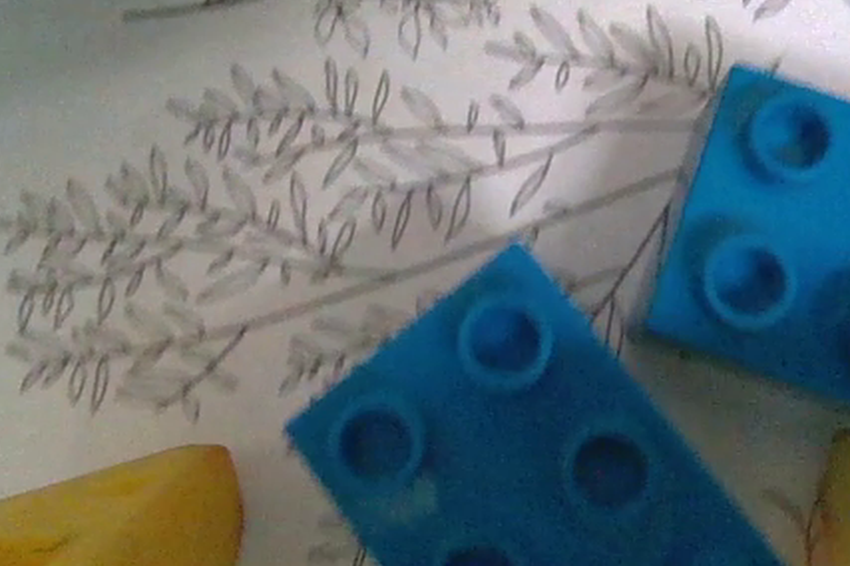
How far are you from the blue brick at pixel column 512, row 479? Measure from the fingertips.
about 1.9cm
